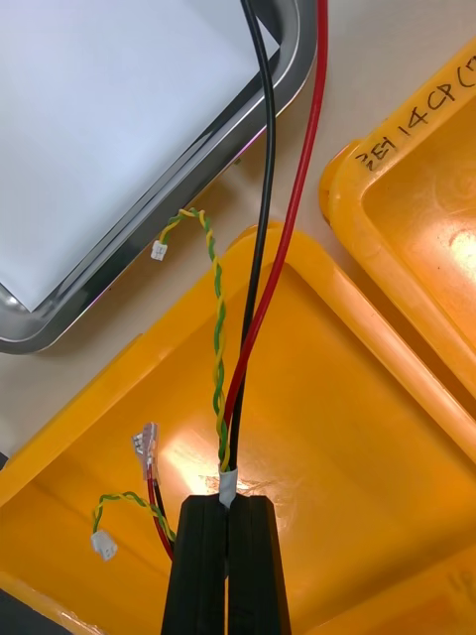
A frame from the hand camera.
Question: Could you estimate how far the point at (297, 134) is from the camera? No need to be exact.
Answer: ~21 centimetres

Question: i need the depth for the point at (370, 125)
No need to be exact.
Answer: ~21 centimetres

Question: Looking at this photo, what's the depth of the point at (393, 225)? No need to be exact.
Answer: ~23 centimetres

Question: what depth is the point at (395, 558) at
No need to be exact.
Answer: ~33 centimetres

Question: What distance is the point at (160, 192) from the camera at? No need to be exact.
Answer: ~21 centimetres

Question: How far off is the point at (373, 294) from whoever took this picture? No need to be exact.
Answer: ~18 centimetres

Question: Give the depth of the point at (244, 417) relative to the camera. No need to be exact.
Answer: ~28 centimetres

